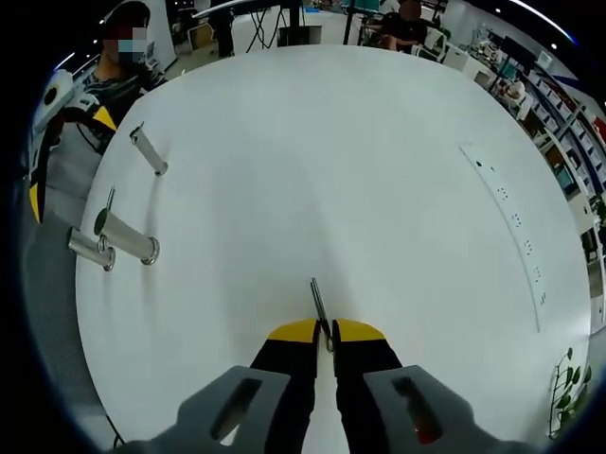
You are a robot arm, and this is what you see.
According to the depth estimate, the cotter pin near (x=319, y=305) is 5.1 inches from the camera.
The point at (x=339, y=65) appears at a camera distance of 11.4 inches.
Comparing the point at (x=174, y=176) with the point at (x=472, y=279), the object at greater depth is the point at (x=174, y=176).
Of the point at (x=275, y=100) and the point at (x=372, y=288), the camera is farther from the point at (x=275, y=100).
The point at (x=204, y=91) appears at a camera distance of 9.6 inches.
